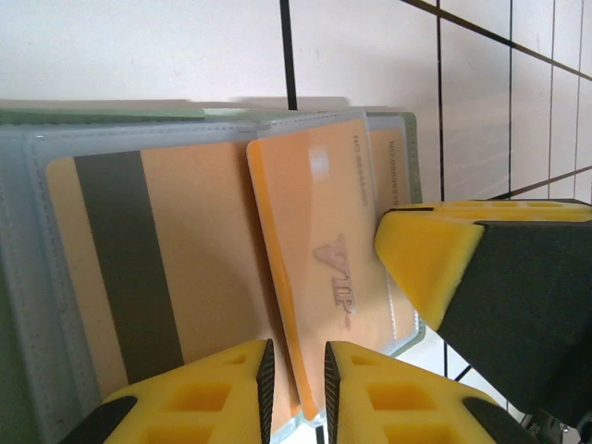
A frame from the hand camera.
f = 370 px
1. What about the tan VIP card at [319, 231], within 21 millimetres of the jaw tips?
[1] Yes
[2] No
2
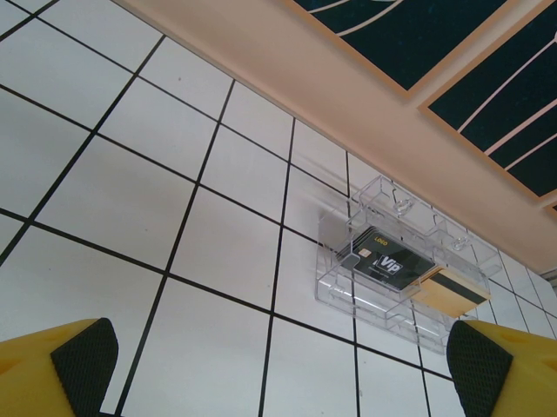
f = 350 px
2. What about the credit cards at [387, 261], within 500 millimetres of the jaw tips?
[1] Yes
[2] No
1
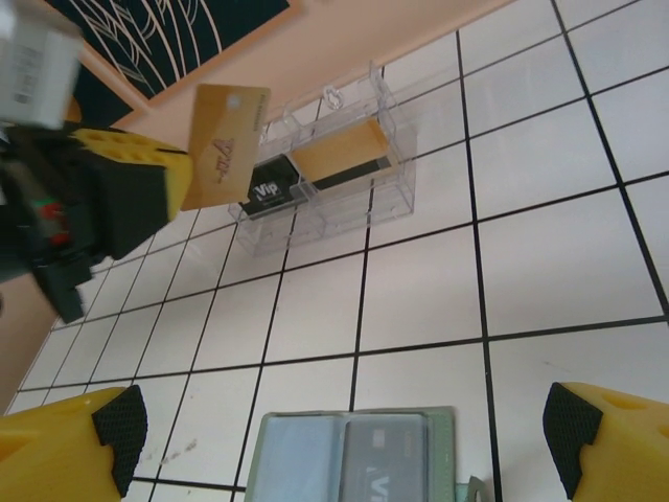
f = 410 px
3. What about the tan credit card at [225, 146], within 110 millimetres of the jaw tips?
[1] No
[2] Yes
1
